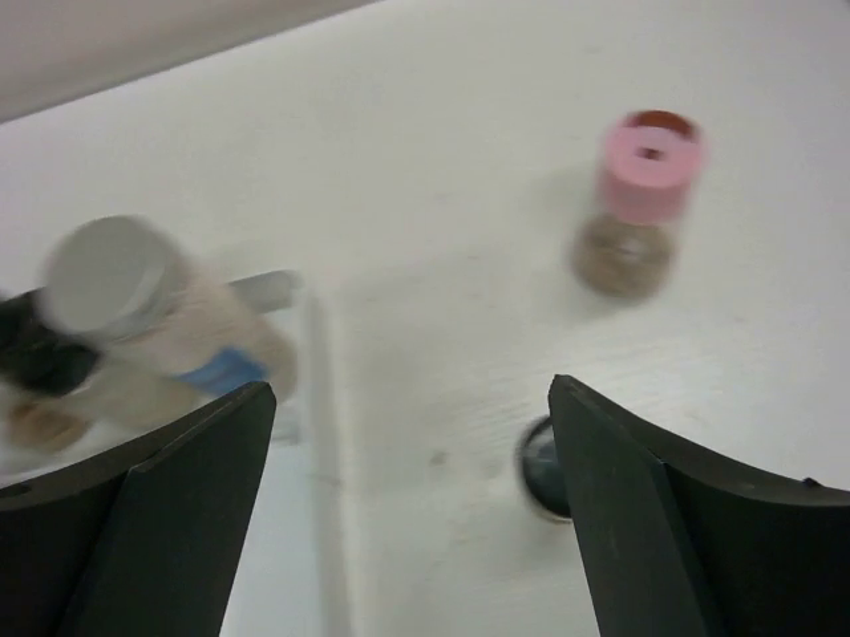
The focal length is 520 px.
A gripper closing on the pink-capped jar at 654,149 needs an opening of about 43 millimeters.
